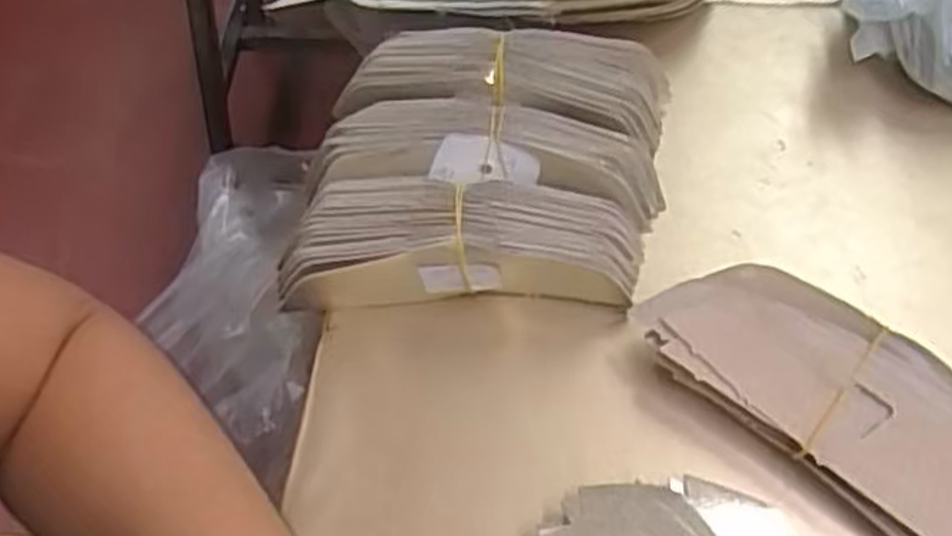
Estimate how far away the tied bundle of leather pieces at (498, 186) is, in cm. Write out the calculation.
Edges: (303, 203), (665, 203)
Physical size: about 18.9 cm
Apparent size = 665 - 303 = 362 px
Focal length: about 930 px
Depth = focal length * physical size / apparent size = 930 * 18.9 / 362 = 48.6 cm
